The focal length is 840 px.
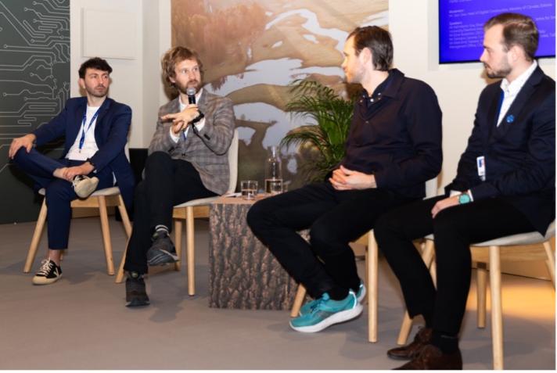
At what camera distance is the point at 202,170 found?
4.37 m

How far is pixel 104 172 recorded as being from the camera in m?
4.90

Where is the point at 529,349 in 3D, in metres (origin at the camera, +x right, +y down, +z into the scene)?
(0.98, 0.63, 3.28)

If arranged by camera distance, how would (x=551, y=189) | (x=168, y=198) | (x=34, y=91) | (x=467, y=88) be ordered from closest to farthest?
(x=551, y=189)
(x=168, y=198)
(x=467, y=88)
(x=34, y=91)

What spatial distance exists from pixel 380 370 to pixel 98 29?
5.44 metres

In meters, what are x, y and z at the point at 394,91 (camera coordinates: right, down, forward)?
(0.48, -0.39, 3.48)

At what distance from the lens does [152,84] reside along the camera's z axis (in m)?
7.80

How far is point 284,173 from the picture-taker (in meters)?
6.39

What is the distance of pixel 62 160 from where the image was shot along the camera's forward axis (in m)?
4.98

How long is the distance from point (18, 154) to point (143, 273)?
1363 millimetres

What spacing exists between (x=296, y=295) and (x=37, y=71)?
14.3 feet

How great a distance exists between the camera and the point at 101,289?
4465 mm

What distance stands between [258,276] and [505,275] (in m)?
1.71

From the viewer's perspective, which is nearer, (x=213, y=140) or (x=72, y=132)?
(x=213, y=140)

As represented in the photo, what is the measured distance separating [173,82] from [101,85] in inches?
28.7

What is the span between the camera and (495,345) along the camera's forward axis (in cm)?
298

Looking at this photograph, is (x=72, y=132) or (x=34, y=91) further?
(x=34, y=91)

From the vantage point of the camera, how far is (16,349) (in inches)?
129

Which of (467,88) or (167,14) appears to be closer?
(467,88)

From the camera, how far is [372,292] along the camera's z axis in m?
3.41

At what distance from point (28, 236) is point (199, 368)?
3.84 m

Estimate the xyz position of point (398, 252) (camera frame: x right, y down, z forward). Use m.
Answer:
(0.45, 0.25, 3.15)

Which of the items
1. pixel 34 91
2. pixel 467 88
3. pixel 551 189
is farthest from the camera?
pixel 34 91
